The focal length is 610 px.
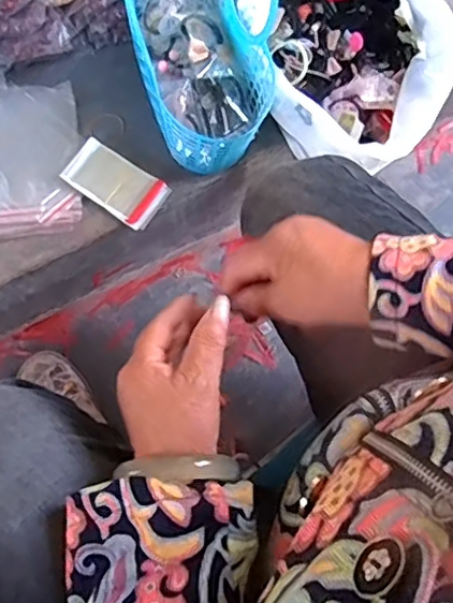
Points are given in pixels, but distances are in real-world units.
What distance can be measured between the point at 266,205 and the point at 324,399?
0.18m

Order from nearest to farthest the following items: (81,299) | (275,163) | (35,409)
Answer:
(35,409) → (275,163) → (81,299)

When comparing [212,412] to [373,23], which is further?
[373,23]

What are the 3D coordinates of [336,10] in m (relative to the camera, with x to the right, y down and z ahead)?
(0.133, -0.354, 0.717)

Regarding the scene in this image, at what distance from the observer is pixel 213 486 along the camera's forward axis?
0.36 m

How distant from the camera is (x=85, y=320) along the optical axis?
0.88 meters

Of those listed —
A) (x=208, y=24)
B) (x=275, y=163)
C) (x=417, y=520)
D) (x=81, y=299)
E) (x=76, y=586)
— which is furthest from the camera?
(x=81, y=299)

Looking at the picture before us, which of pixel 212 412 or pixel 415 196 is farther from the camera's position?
pixel 415 196

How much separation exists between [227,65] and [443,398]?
19.42 inches

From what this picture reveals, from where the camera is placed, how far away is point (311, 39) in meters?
0.71

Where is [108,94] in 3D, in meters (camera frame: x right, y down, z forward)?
(-0.152, -0.268, 0.761)

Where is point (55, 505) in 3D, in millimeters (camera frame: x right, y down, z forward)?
(-104, 123, 379)

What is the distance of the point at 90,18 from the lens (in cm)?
73.8

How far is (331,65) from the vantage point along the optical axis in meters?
0.72

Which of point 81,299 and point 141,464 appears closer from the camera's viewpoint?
point 141,464

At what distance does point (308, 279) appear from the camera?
38.4 centimetres

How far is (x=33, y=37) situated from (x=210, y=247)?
1.242 ft

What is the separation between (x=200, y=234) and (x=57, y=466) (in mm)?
552

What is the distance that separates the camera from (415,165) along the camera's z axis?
94.9 cm

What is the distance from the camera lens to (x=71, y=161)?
723 millimetres

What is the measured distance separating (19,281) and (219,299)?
0.41m

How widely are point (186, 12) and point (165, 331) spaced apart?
442 millimetres

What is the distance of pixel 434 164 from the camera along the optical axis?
95.4 centimetres
